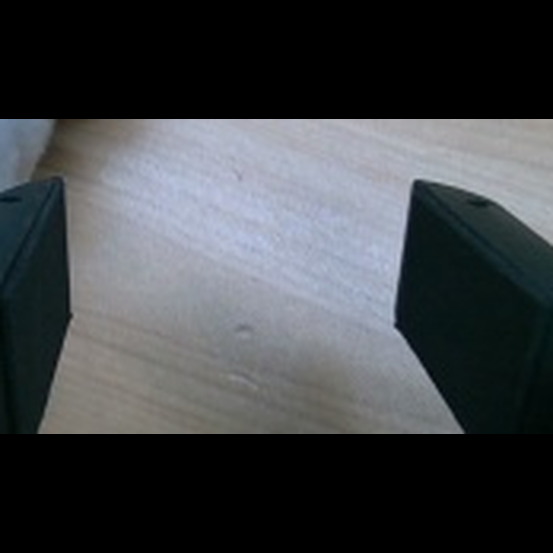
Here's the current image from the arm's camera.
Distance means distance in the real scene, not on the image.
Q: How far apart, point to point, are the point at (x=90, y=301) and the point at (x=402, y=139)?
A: about 7.3 cm
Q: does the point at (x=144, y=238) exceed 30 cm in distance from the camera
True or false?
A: false
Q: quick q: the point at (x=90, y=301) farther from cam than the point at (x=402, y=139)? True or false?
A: false
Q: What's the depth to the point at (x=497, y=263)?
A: about 8.1 cm
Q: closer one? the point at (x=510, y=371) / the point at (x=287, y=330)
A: the point at (x=510, y=371)
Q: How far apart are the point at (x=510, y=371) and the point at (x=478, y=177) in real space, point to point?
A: about 7.6 cm
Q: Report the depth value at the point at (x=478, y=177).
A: about 14.7 cm
